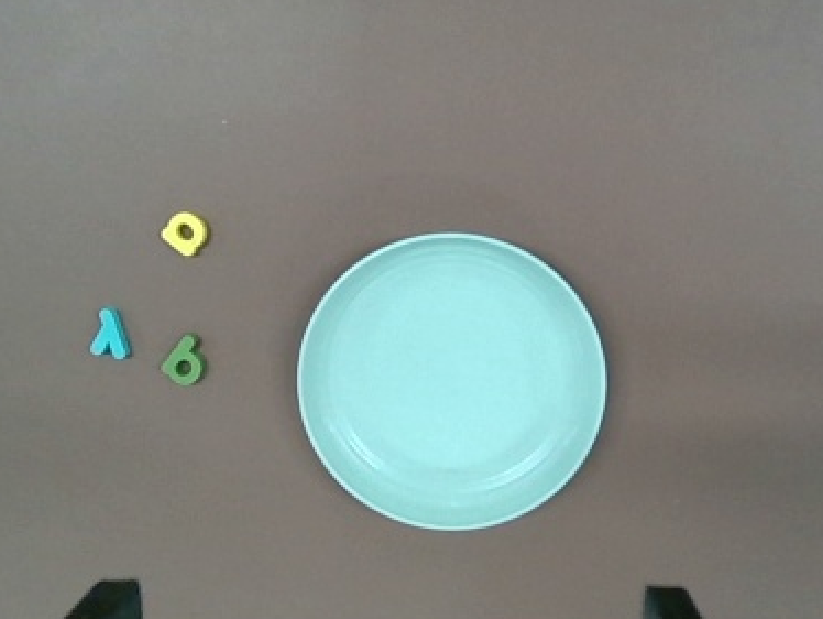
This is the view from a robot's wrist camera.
hand lined up w/ the blue plate at column 454, row 368 to within 0.02 m? Return a boolean.
=> false
How far is the blue plate at column 454, row 368 beyond where the jaws currently end, along the gripper axis?
=> 0.402 m
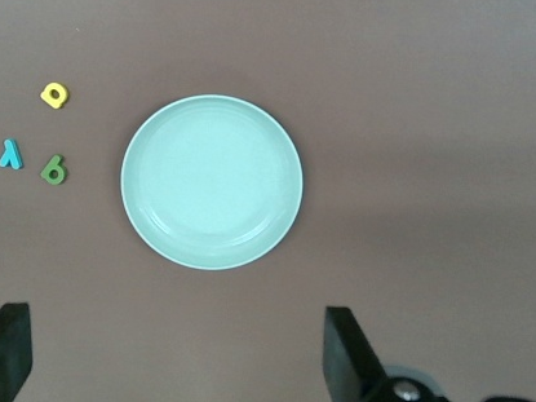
How far is the blue plate at column 209, row 177 beyond where the jaws currently end, along the gripper axis?
=> 0.401 m
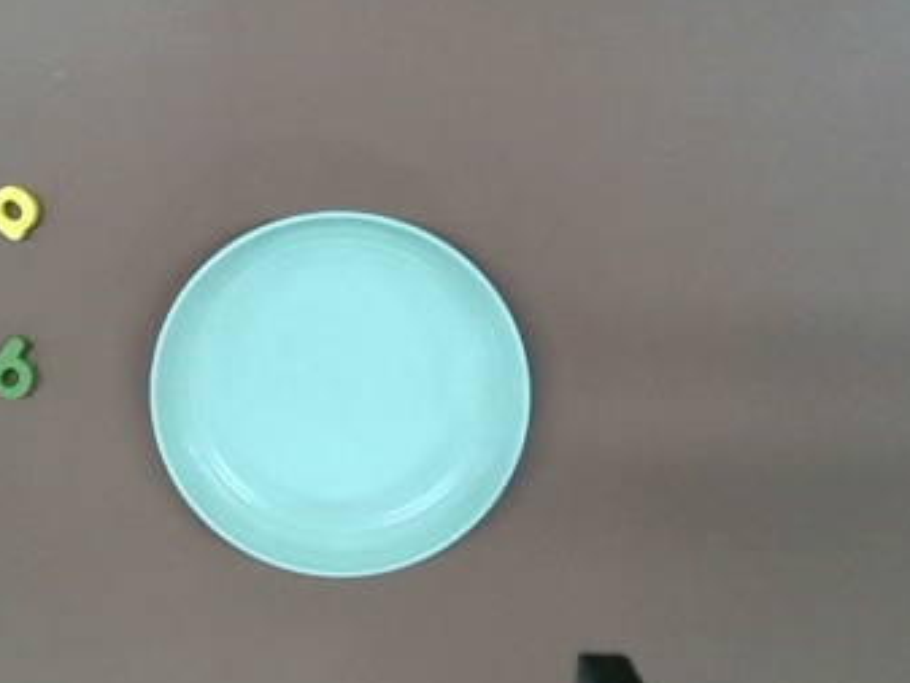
How far is the blue plate at column 344, row 384 beyond where the jaws currently end, along the gripper axis?
=> 0.401 m
